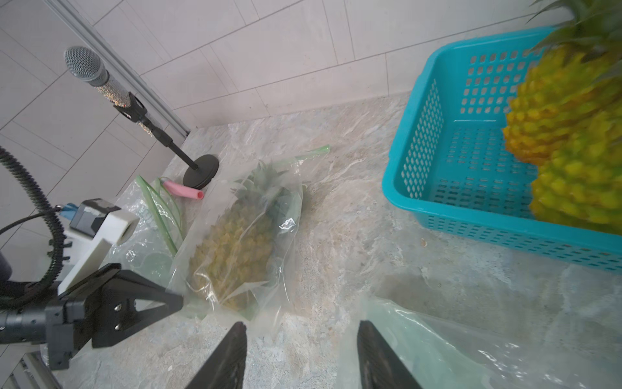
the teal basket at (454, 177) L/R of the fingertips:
right
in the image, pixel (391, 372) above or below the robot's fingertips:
below
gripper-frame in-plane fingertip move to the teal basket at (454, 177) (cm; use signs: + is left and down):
(-23, 2)
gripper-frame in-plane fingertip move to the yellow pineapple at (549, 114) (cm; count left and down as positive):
(-26, -7)
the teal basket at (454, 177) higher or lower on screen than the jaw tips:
higher
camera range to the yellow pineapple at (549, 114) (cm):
23
